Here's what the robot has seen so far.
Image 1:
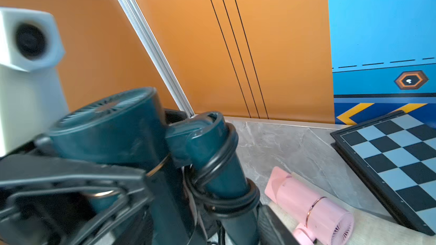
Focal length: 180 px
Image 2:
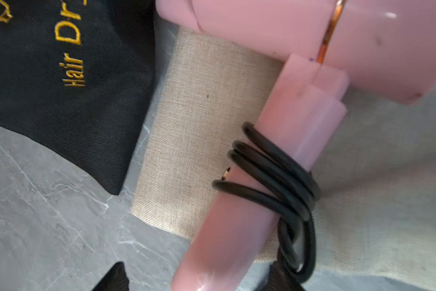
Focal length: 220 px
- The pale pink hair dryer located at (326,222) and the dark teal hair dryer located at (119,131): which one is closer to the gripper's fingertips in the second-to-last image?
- The dark teal hair dryer
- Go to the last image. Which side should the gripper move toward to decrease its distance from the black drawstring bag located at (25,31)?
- Left
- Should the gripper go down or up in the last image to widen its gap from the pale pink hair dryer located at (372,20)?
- Down
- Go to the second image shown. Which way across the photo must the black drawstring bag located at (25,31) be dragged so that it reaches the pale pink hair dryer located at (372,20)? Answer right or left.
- Right
